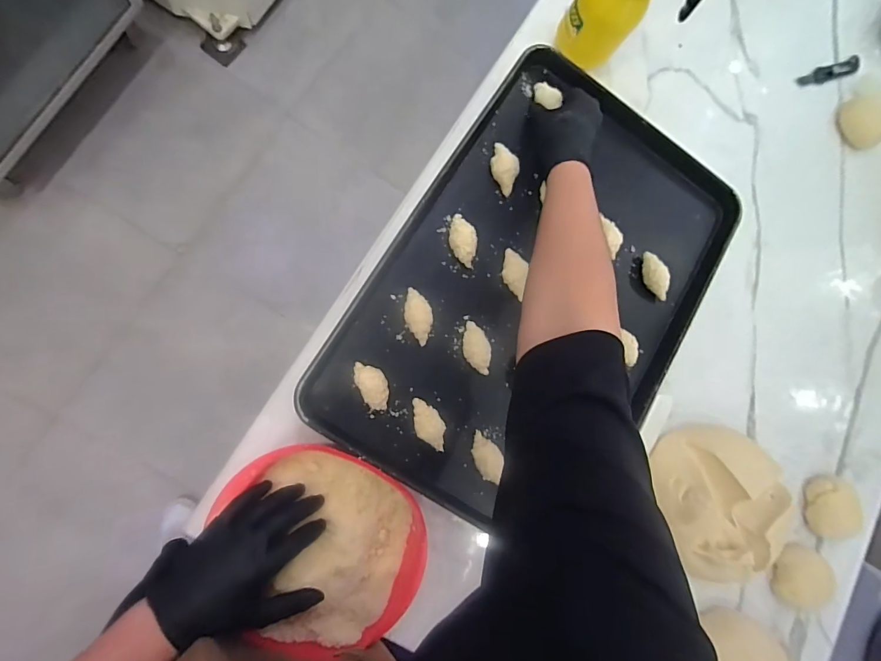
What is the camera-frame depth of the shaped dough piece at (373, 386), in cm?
50.9
